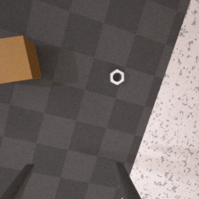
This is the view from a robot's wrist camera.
**Question:** How far are the gripper fingertips from the nut near (120, 78)?
**Answer:** 8.6 cm

**Question:** How far are the gripper fingertips from the block?
**Answer:** 9.2 cm

